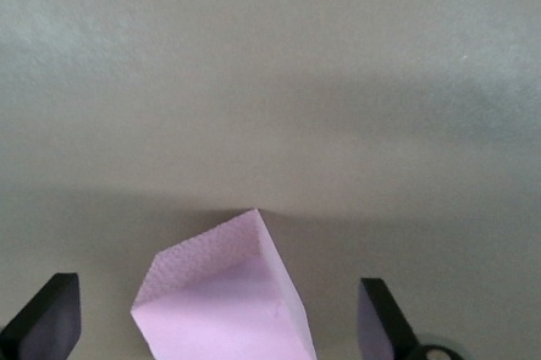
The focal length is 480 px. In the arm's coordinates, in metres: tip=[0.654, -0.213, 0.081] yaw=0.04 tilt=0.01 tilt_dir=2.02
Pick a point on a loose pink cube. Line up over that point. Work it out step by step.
Loose pink cube: pixel (227, 314)
Going straight down, the gripper lands at: (223, 271)
Error right in the picture ~ 0.001 m
Error up in the picture ~ -0.018 m
Picture right, in the arm's axes = (cos(yaw), sin(yaw)) = (cos(0.04), sin(0.04)) = (0.999, 0.040)
Picture up, in the arm's axes = (-sin(yaw), cos(yaw)) = (-0.040, 0.999)
Move = error right * picture right + error up * picture up = 0.001 * (0.999, 0.040) + (-0.018) * (-0.040, 0.999) = (0.002, -0.018) m
Target = tip + move = (0.654, -0.213) + (0.002, -0.018) = (0.656, -0.231) m
Length of the move = sqrt(0.002**2 + (-0.018)**2) = 0.018 m
Lined up to begin with (within 0.02 m)? 0.018 < 0.02, so yes
